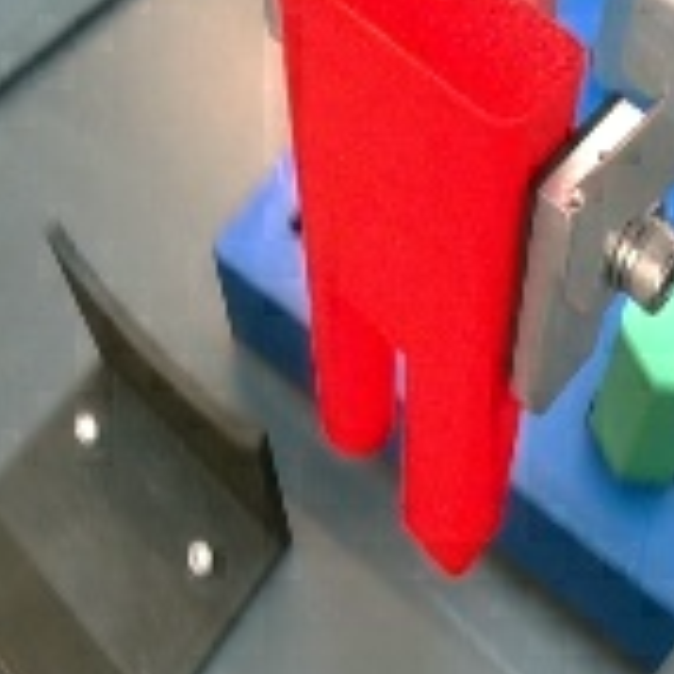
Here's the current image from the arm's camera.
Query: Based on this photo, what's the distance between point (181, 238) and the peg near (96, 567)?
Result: 14.4 centimeters.
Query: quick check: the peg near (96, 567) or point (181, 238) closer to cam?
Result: The peg near (96, 567).
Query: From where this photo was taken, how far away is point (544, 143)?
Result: 10.1 centimeters.
